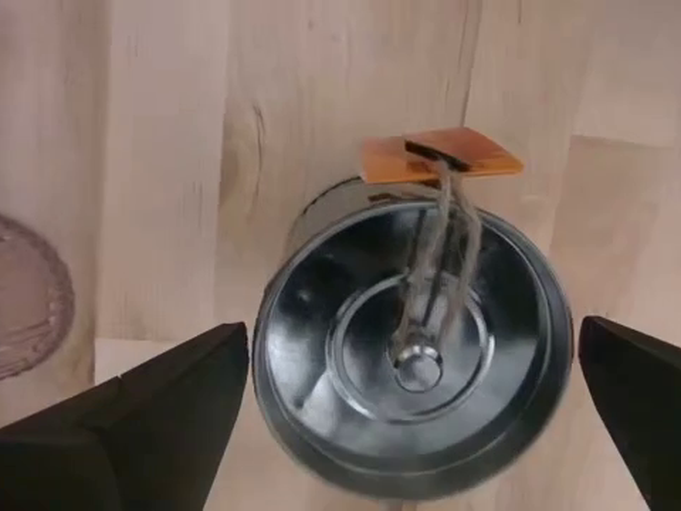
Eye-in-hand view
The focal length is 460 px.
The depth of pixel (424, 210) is 9.8 cm.
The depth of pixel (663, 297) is 20.0 cm.
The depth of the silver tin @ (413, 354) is 10.4 cm.
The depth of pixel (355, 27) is 17.2 cm.
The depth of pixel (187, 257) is 18.8 cm.
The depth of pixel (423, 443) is 11.5 cm.
